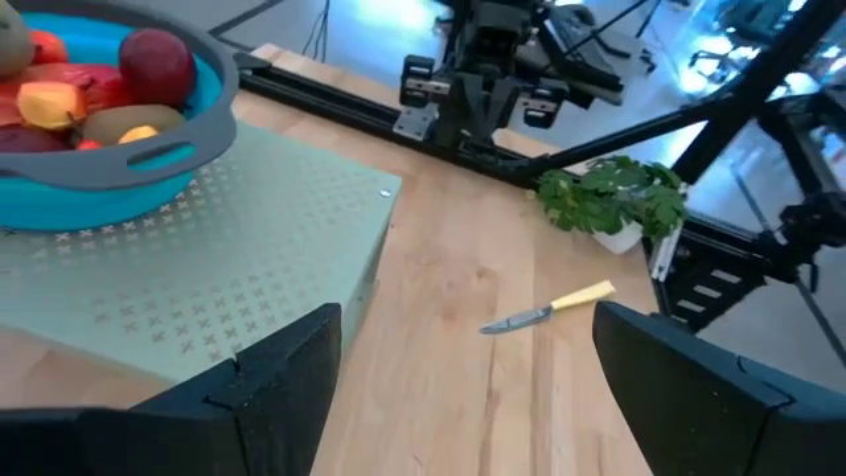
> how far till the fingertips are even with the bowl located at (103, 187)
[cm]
Approximately 8.9 centimetres.
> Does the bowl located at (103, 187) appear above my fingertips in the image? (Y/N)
Y.
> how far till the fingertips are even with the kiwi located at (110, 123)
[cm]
Approximately 17.1 centimetres.
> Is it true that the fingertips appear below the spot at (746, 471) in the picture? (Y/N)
N.
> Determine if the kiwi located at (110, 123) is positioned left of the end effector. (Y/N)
Y.
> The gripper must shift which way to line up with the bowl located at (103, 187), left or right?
Left.
